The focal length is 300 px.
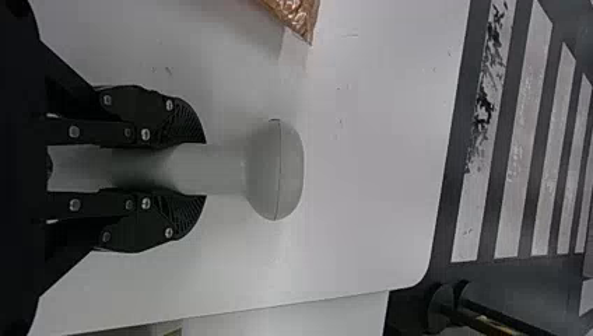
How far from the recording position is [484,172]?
7.368 feet

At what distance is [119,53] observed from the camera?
7.39 inches

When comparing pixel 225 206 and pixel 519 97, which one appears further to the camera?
pixel 519 97

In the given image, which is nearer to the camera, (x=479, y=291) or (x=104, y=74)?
(x=104, y=74)

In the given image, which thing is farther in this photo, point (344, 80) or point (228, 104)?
point (344, 80)

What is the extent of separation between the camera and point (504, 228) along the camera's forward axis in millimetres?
2572

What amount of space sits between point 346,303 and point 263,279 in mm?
152

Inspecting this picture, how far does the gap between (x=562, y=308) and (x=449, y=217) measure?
11.773ft

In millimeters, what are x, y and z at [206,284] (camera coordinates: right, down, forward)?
(-74, 92, 235)

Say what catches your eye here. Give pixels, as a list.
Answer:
- scanner (277, 170)

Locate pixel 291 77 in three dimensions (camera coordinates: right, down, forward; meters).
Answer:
(-0.008, -0.078, 0.265)

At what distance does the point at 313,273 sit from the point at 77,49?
0.257 m

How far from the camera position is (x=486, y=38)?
6.876ft

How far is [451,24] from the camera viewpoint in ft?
1.351

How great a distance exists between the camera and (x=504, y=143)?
7.967 feet

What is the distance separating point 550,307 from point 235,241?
4.887 m

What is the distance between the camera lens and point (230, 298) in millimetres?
248

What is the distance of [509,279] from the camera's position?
2751mm
